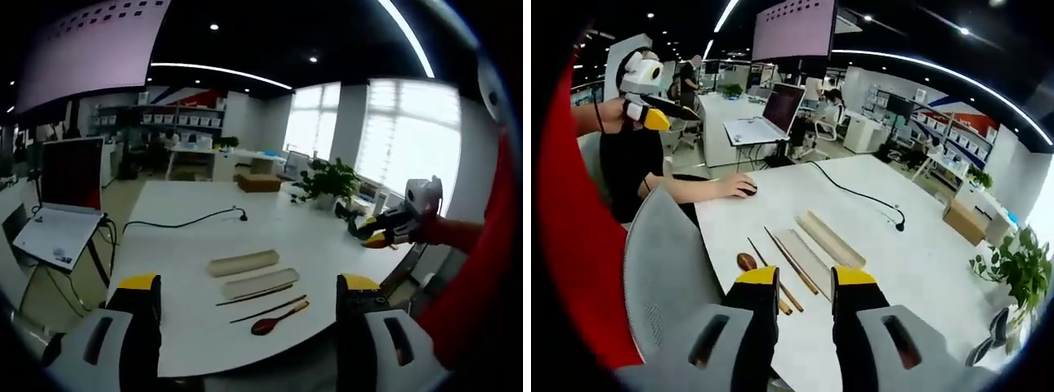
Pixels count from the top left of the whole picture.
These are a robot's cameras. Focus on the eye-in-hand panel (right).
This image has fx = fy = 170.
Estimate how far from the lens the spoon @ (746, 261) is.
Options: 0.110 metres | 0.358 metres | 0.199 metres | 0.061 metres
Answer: 0.358 metres
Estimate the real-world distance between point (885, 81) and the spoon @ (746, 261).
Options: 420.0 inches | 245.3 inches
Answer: 245.3 inches
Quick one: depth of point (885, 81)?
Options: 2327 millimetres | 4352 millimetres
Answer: 4352 millimetres
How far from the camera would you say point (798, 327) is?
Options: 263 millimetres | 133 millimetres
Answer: 263 millimetres
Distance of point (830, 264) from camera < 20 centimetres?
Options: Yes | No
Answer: No
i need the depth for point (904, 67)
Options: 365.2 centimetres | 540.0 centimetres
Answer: 365.2 centimetres
